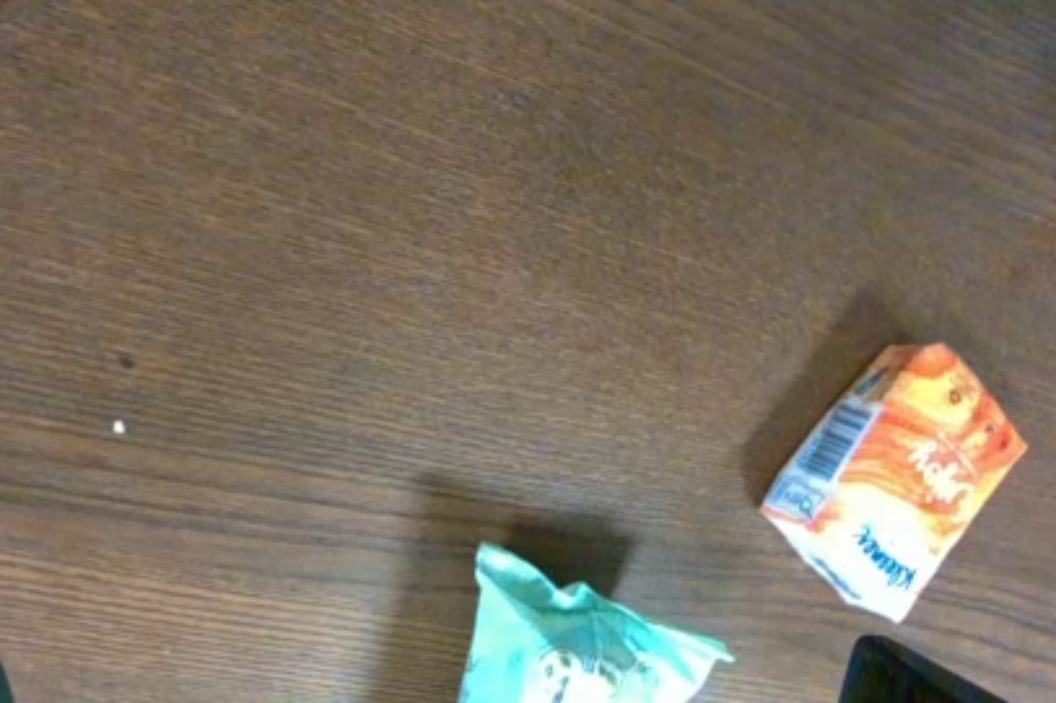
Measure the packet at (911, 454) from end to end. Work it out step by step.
True size ≈ 8.0 cm
Endpoints: (820, 573), (974, 374)
Apparent size = √((974 − 820)² + (573 − 374)²) = 252 px
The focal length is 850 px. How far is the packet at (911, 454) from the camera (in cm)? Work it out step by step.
Distance from the camera = focal length × true size ÷ apparent size = 850 × 8.0 ÷ 252 = 27.0 cm
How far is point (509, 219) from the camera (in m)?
0.236
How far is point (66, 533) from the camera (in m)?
0.213
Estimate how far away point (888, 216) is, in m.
0.275
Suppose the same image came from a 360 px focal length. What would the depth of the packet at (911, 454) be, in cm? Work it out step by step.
Distance from the camera = focal length × true size ÷ apparent size = 360 × 8.0 ÷ 252 = 11.4 cm
